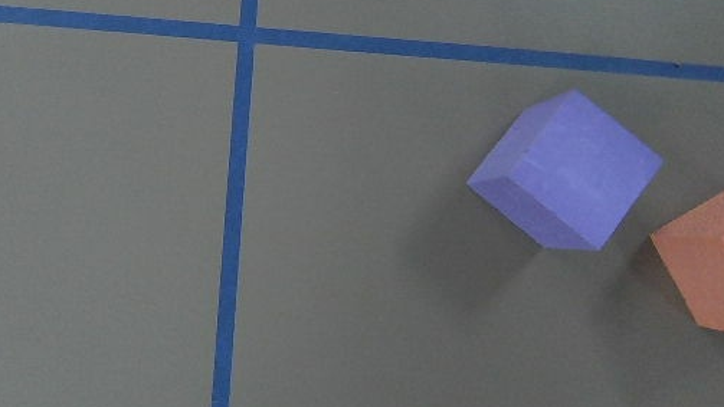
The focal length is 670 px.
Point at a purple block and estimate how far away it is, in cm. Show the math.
Position in the image: (567, 170)
Opposite edges: (511, 128), (622, 218)
Size in the image = √((622 − 511)² + (218 − 128)²) = 143 px
Real size ≈ 7.6 cm
Depth = focal length × real size ÷ size in the image = 670 × 7.6 ÷ 143 = 35.6 cm
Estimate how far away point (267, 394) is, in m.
0.378
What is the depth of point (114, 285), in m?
0.377
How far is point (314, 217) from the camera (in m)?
0.388
